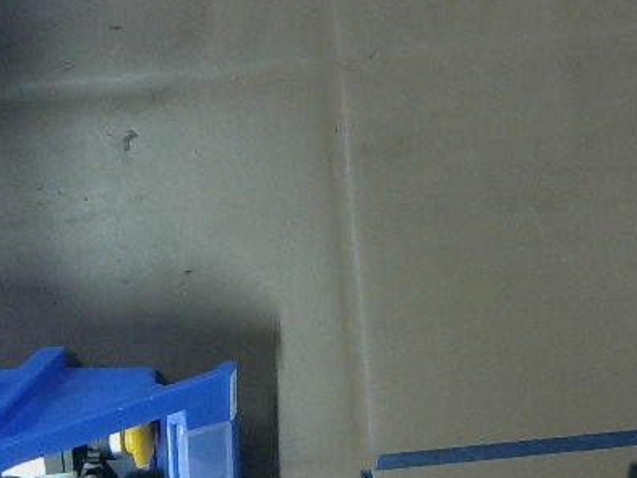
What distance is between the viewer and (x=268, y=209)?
432mm

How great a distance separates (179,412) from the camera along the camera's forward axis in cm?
38.7

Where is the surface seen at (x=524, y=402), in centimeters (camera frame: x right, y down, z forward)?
(12.4, 9.9, 45.3)

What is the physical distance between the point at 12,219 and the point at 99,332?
0.269 ft

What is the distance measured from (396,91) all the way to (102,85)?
0.164m

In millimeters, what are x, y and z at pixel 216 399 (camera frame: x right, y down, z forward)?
(-54, 84, 399)

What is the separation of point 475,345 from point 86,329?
230mm

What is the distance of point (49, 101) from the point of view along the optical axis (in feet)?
1.381

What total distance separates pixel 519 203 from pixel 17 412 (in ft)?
0.950

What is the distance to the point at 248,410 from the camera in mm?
455

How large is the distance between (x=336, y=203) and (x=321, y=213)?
1.0 centimetres

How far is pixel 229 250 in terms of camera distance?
1.432 feet

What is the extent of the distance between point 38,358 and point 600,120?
0.347 meters

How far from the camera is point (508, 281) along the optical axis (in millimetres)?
439

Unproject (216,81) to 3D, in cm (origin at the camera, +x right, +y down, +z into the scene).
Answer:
(-5.7, -8.8, 41.8)

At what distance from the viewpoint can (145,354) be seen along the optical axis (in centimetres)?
44.9

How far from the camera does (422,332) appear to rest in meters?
0.445

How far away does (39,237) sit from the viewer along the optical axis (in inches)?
17.16
